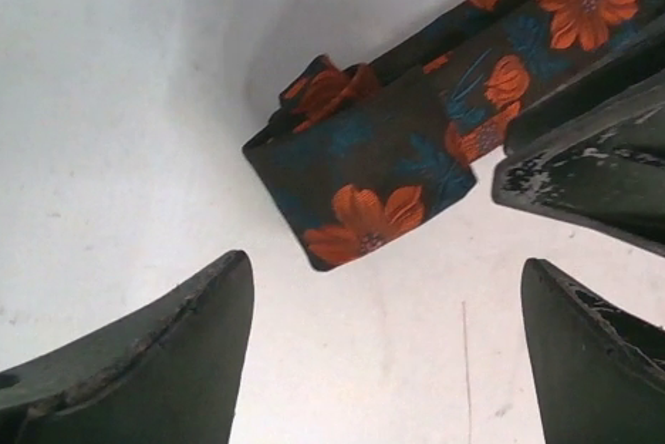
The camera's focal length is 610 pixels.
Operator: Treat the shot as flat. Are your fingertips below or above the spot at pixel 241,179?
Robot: Below.
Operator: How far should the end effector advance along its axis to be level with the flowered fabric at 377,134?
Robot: About 5.6 cm.
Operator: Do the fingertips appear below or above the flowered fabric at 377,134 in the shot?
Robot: Below.
